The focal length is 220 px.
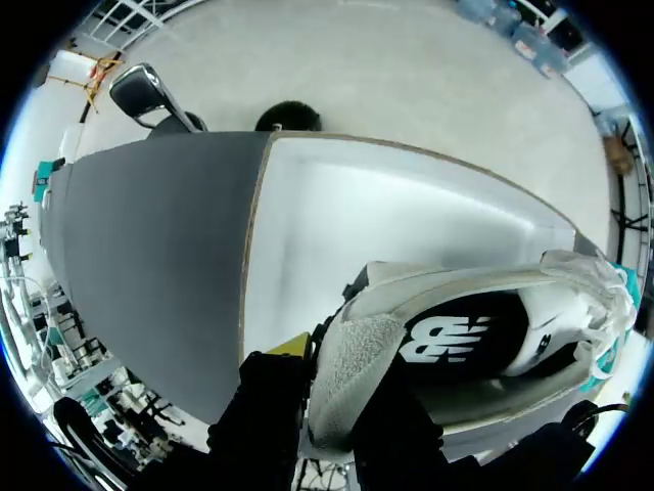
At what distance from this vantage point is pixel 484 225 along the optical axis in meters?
0.23

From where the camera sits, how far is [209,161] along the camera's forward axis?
0.26 meters

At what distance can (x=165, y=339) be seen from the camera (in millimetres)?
330

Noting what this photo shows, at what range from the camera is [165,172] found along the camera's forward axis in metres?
0.27

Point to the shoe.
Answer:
[450, 339]

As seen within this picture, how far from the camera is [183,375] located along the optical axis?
34.6cm

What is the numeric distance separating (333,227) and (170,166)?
0.966ft

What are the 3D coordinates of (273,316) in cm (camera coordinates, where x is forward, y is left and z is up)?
(27.5, 7.4, -8.7)

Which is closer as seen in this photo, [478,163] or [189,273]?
[189,273]

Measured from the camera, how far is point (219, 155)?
25.8cm

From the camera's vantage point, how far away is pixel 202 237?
0.28m

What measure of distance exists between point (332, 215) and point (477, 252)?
201mm

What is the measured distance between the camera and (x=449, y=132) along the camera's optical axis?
879 millimetres

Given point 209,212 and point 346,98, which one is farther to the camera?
point 346,98

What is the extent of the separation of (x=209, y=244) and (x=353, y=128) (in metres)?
0.93

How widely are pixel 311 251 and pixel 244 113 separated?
1153 millimetres

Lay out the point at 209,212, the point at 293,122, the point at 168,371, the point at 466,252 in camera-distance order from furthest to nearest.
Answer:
the point at 293,122 > the point at 168,371 > the point at 209,212 > the point at 466,252

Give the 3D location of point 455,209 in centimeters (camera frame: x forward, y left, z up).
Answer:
(23.6, -16.0, 5.4)
